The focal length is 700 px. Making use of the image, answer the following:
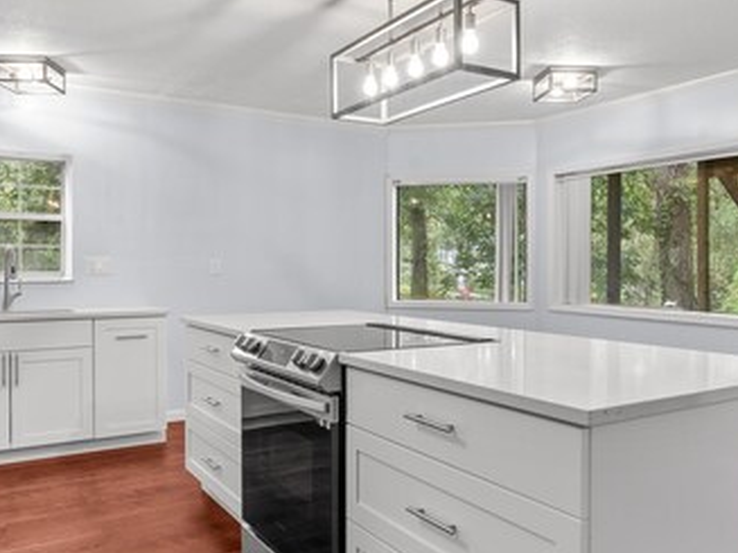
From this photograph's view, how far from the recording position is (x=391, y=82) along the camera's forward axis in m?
2.60

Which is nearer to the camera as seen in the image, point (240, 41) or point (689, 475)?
point (689, 475)

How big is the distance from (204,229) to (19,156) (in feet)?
4.17

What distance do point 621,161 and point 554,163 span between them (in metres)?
0.61

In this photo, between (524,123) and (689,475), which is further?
(524,123)

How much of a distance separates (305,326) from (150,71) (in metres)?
2.27

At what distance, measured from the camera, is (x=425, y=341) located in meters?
2.32

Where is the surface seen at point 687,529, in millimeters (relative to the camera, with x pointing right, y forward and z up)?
(660, 1454, -523)

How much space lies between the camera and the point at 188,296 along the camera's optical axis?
4.99m

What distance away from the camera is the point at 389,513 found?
185cm

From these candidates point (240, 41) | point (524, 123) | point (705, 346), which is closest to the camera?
point (240, 41)

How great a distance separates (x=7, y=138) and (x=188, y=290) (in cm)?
150

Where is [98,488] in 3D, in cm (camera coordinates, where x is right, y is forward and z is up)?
(-135, 352, -106)

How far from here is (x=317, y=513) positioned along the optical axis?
7.00 ft

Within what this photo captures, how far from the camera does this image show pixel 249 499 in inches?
102

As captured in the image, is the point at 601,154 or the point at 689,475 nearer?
the point at 689,475

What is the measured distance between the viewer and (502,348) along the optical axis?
2147mm

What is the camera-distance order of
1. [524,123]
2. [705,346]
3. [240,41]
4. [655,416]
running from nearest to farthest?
[655,416]
[240,41]
[705,346]
[524,123]

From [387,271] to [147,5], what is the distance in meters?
3.12

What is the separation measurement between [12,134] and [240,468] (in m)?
2.93

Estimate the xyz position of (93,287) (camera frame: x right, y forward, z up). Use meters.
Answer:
(-1.83, 4.67, -0.07)

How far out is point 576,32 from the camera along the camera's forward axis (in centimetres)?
342

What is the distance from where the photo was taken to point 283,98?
4.85 meters
